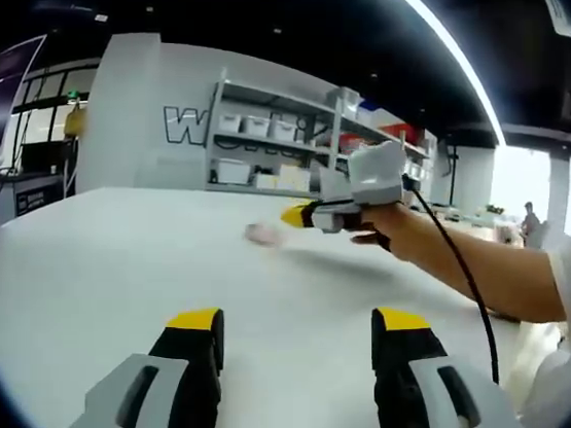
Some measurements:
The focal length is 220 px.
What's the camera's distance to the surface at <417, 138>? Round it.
Approx. 14 feet.
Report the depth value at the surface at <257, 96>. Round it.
Approx. 8 feet.
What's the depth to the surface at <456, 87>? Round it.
Approx. 8 feet.
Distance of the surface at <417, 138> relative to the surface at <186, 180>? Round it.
Approx. 16 feet.
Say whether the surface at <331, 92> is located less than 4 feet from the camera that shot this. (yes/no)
No.
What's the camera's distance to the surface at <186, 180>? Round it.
Approx. 8 feet.
